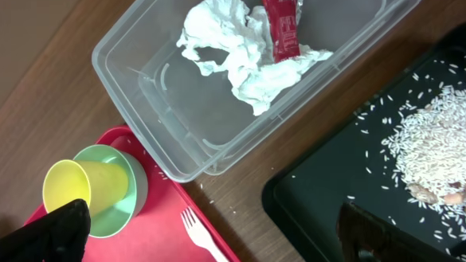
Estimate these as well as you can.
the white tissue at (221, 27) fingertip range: 23.3 cm
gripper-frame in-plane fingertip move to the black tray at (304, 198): Right 10.4 cm; down 13.6 cm
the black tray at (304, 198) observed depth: 29.5 cm
